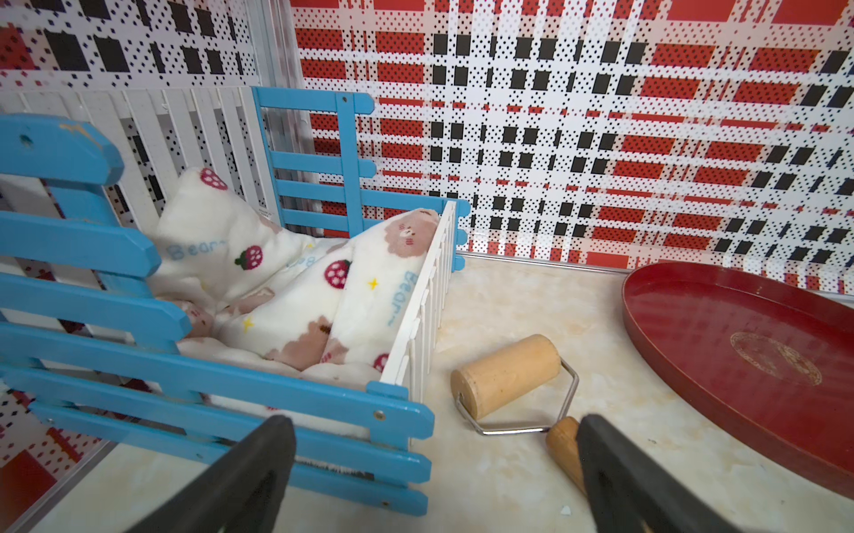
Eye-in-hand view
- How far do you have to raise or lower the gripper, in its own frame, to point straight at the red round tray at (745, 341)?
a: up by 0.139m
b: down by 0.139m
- b
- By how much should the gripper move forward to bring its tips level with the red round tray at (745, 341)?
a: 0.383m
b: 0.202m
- b
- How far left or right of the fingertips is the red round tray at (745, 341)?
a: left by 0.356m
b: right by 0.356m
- b
